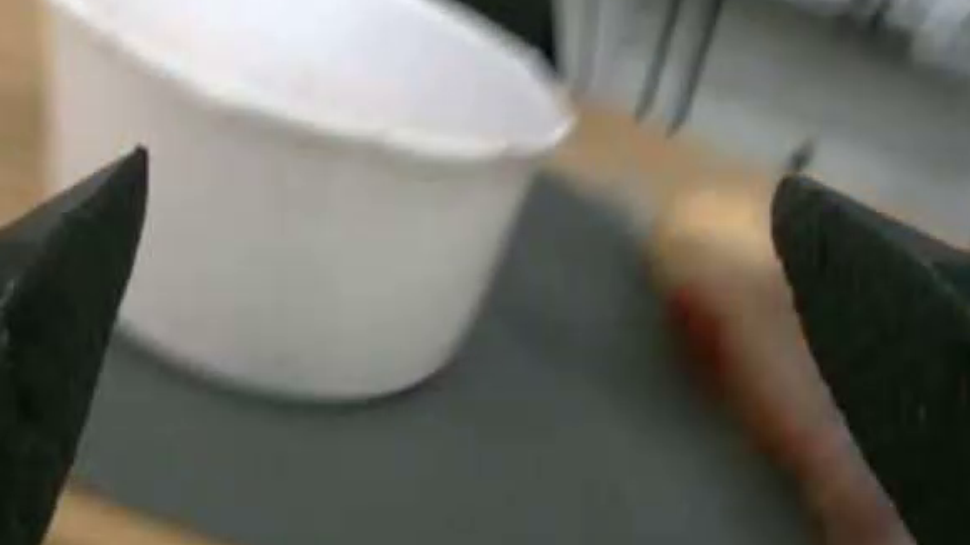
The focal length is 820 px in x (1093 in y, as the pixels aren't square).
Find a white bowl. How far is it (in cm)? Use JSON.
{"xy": [347, 134], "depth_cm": 25.2}
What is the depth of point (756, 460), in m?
0.37
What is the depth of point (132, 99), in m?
0.26
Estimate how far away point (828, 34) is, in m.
2.96
